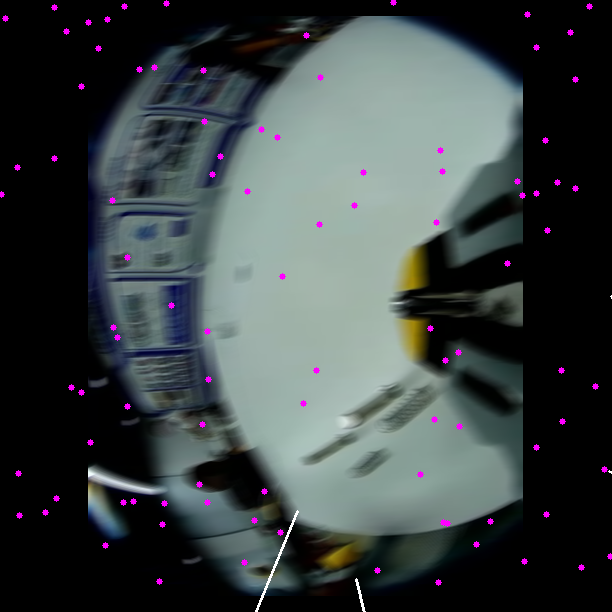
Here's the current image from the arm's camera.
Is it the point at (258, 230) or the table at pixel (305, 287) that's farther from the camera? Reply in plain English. Seen from the camera, of the point at (258, 230) and the table at pixel (305, 287) the further one is the point at (258, 230).
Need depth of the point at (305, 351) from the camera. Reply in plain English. The point at (305, 351) sits 24 cm from the camera.
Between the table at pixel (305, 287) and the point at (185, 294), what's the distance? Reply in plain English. The real-world distance between the table at pixel (305, 287) and the point at (185, 294) is approximately 235 cm.
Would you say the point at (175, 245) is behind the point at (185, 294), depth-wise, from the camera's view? nope
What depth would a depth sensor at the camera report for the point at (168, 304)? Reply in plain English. The point at (168, 304) appears at a camera distance of 190 cm.
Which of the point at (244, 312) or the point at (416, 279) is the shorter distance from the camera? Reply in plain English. Between the point at (244, 312) and the point at (416, 279), the one that comes first in depth is the point at (416, 279).
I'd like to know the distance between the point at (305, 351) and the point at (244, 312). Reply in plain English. The actual distance between the point at (305, 351) and the point at (244, 312) is close to 23 cm.
